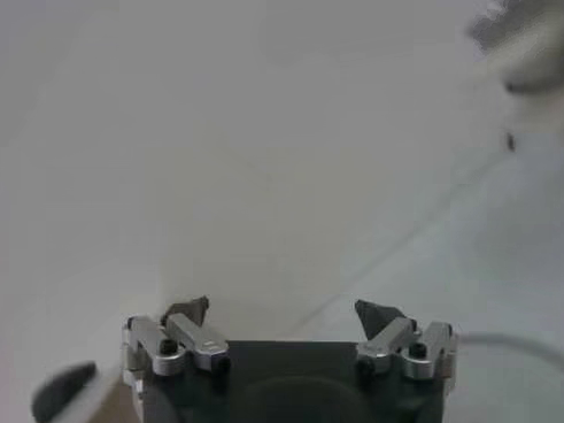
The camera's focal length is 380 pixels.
**Which is farther from the spot the photo was taken from, pixel (497, 238) or pixel (47, 315)? Reply in plain English.**
Of pixel (497, 238) and pixel (47, 315), the camera is farther from pixel (47, 315).

**what is distance of pixel (32, 70) to the camera
I need it in cm. Reply in plain English.**
Seen from the camera, pixel (32, 70) lies at a depth of 58.9 cm.

**Need the farther of pixel (249, 69) and pixel (471, 299) from the camera. Reply in plain English.**
Between pixel (471, 299) and pixel (249, 69), the one that lies farther from the camera is pixel (249, 69).

**Pixel (172, 168): less than 40 cm from camera? True or false?**
false

**How far away from the viewer does pixel (283, 79) sit (cm)? Reply in plain English.**
The distance between the lens and pixel (283, 79) is 61.3 cm.

